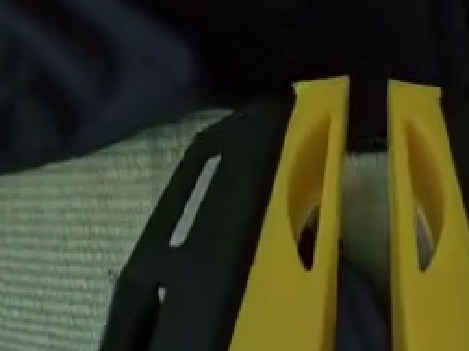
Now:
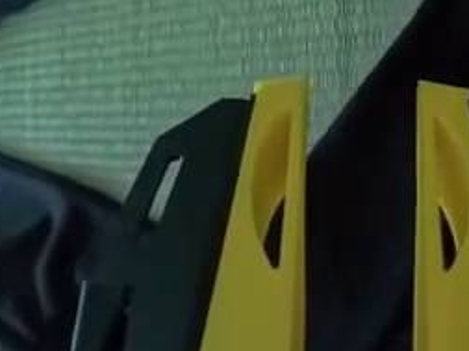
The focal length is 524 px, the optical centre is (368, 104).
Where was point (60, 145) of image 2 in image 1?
out of view
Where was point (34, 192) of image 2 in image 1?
out of view
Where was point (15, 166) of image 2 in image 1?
out of view
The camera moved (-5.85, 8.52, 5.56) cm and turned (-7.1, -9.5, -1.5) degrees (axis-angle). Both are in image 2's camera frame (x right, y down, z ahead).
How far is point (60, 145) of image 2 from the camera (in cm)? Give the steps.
In image 1: out of view, so can't triangulate
Estimated depth ≈ 29.8 cm
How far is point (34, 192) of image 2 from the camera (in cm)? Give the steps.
In image 1: out of view, so can't triangulate
Estimated depth ≈ 30.0 cm
